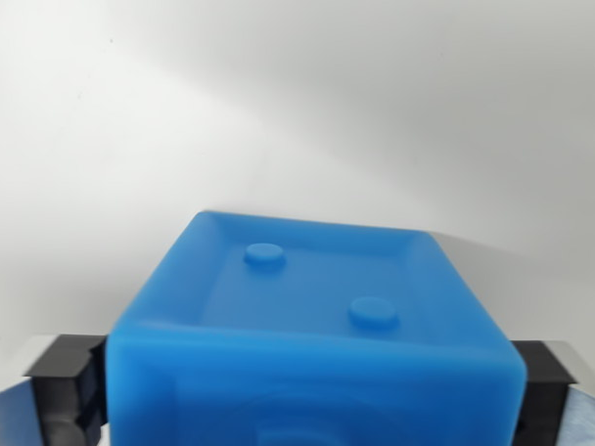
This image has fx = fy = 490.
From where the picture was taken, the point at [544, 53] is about 4.0 inches away.
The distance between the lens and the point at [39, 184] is 4.5 inches.
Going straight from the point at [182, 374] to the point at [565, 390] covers 2.6 inches.
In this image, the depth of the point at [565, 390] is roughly 3.4 inches.
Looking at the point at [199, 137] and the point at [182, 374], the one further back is the point at [199, 137].
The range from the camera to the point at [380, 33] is 4.0 inches.
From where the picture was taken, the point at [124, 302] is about 4.8 inches away.
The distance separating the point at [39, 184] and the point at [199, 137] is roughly 1.5 inches.
